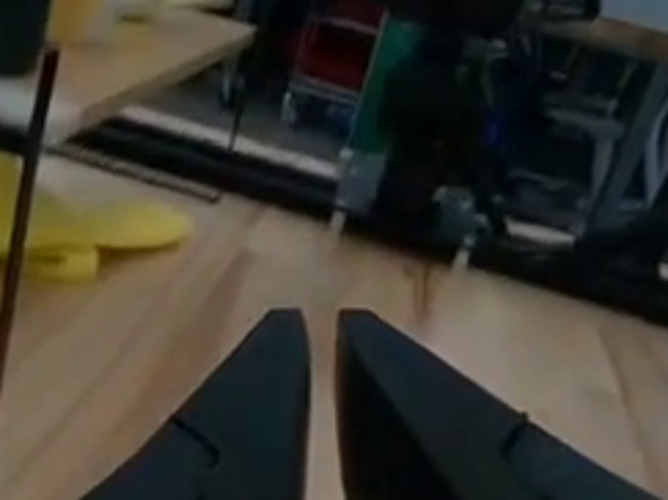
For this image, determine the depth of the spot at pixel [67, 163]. Approx. 73.2cm
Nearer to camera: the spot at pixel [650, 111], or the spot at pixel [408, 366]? The spot at pixel [408, 366]
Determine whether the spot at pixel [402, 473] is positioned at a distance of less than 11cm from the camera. Yes
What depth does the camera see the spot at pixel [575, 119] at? Approx. 258.0cm
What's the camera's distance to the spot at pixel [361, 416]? Approx. 9.2cm
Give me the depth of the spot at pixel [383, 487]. Approx. 8.6cm
